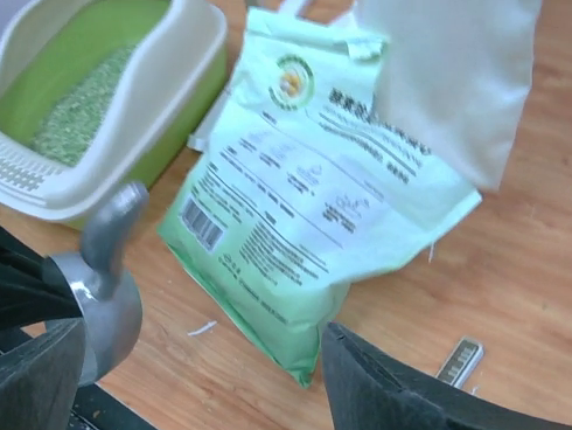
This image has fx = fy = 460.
(1) distance camera the small metal strip
Answer in inches. Roughly is fine. Just the number.
Solution: 16
(2) How much more forward travel do the fingers need to be level with the green bag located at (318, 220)? Answer in inches. Roughly is fine. Just the number.
Solution: 8
(3) If you want to line up with the green bag, is it a left or a right move?
Solution: right
